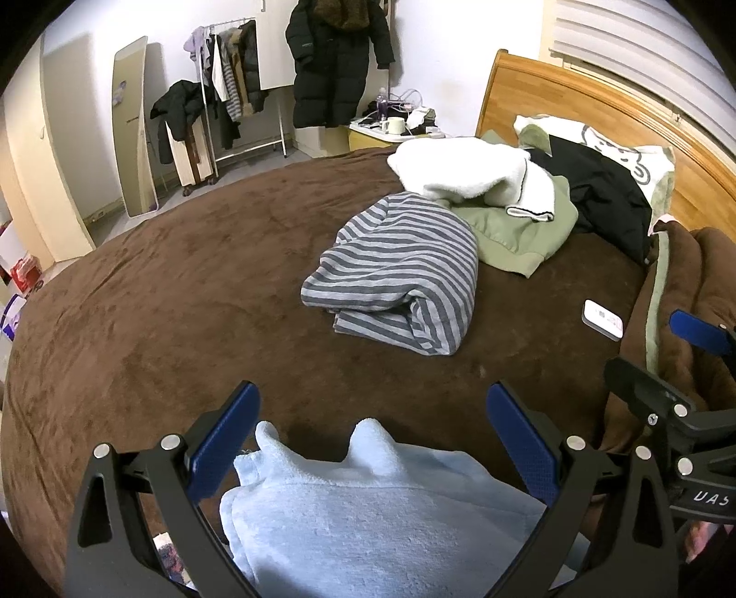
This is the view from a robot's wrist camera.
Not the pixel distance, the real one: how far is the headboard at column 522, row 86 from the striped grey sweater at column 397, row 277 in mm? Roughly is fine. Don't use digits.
One thousand one hundred thirty-eight millimetres
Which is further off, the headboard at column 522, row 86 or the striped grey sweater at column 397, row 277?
The headboard
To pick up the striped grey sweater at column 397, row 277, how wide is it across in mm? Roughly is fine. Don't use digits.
Two hundred four millimetres
